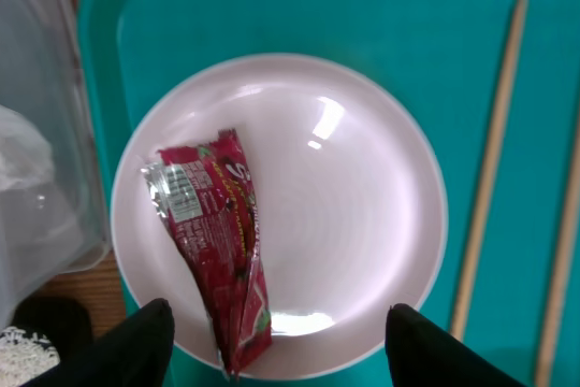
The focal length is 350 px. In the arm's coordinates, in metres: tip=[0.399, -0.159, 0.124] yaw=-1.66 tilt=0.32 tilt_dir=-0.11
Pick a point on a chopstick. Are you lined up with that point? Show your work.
Chopstick: pixel (512, 44)
Where the gripper would land: (278, 222)
Gap right in the image ~ 0.137 m
Gap up in the image ~ 0.107 m
Image right, in the arm's axes = (cos(yaw), sin(yaw)) = (cos(-1.66), sin(-1.66)) = (-0.089, -0.996)
Image up, in the arm's axes = (-sin(yaw), cos(yaw)) = (0.996, -0.089)
Move = gap right * image right + gap up * image up = 0.137 * (-0.089, -0.996) + 0.107 * (0.996, -0.089) = (0.094, -0.146) m
Target = tip + move = (0.399, -0.159) + (0.094, -0.146) = (0.493, -0.305) m
Length of the move = sqrt(0.094**2 + (-0.146)**2) = 0.174 m
Lined up (within 0.02 m)? 0.174 >= 0.02, so no
